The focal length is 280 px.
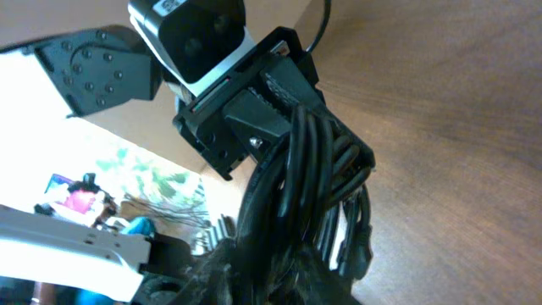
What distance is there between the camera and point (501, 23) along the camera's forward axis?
0.295m

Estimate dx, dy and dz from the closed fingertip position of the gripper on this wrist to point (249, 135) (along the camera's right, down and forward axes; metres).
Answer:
(-0.011, -0.044, 0.064)

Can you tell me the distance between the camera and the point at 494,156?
0.788 feet

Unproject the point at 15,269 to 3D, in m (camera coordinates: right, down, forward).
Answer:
(-0.251, 0.117, 0.271)

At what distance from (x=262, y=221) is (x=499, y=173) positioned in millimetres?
241

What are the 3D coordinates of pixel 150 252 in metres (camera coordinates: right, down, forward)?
(-0.148, 0.125, 0.341)

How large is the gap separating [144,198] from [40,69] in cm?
250.2

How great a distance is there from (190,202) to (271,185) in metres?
2.598

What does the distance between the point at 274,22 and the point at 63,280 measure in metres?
0.764

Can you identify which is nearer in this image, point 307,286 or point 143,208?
point 307,286

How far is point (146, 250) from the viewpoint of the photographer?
340 mm

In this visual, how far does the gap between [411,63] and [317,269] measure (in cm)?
38.5

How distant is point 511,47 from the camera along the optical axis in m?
0.275

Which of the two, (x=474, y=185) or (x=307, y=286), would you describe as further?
(x=474, y=185)

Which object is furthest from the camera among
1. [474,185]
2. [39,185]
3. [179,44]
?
[39,185]

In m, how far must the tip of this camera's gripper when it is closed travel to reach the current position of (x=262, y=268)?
0.006

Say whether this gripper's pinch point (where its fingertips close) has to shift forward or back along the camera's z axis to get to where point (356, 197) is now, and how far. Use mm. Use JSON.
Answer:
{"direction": "forward", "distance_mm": 62}

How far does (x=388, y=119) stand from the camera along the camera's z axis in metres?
0.359

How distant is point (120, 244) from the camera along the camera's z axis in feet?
1.072

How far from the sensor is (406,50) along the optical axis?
0.395 meters

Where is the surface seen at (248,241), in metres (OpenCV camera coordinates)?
(-0.007, 0.030, 0.090)

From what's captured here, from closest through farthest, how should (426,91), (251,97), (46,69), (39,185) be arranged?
(251,97), (46,69), (426,91), (39,185)

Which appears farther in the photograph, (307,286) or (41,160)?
(41,160)

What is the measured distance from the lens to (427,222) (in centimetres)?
25.9

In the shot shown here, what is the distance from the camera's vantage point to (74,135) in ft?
7.198

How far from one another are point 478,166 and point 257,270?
0.250 m

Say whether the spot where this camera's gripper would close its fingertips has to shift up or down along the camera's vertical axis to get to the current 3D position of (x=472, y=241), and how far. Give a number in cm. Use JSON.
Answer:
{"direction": "down", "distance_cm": 3.9}
